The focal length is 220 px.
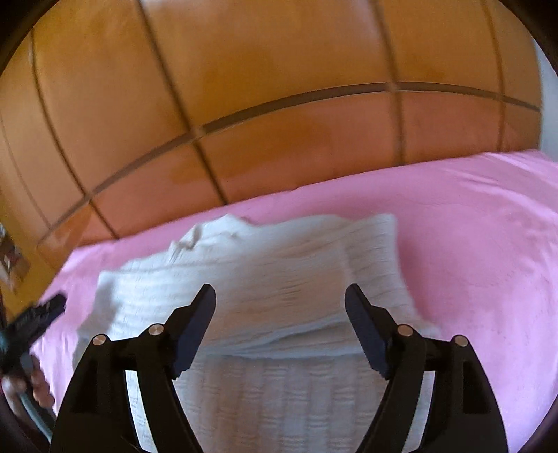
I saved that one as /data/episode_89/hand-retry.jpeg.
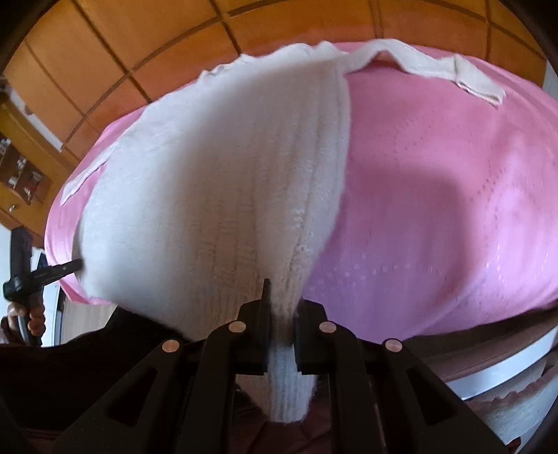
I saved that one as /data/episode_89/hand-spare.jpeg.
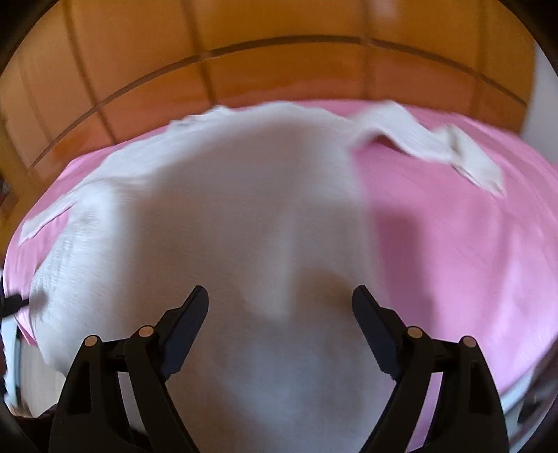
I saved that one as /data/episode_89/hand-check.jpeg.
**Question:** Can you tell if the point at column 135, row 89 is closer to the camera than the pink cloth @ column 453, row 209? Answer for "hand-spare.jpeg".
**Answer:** No.

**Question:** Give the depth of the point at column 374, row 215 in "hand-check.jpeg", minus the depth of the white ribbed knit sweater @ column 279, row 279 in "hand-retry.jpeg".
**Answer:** -4.8 centimeters.

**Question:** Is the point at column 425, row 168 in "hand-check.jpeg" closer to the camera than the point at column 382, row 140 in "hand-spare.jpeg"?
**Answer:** No.

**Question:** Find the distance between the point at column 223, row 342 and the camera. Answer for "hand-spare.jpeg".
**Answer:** 6.9 centimeters.

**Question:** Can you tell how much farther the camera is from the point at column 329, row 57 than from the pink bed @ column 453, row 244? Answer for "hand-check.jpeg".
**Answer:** 16.6 centimeters.

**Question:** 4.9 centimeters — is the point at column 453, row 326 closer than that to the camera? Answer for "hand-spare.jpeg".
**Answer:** No.

